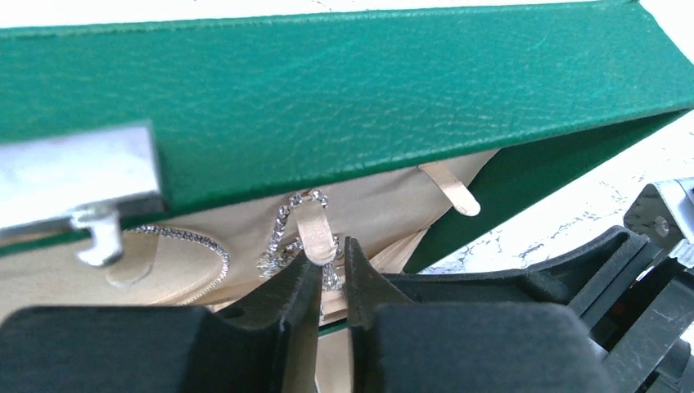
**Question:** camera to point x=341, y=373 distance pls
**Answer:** 8.3 in.

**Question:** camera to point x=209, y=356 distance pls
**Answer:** 1.5 in.

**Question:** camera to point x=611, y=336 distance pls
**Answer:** 5.0 in.

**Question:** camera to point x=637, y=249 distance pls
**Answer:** 5.4 in.

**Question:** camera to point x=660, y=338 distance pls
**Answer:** 4.4 in.

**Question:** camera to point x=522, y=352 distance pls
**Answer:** 1.2 in.

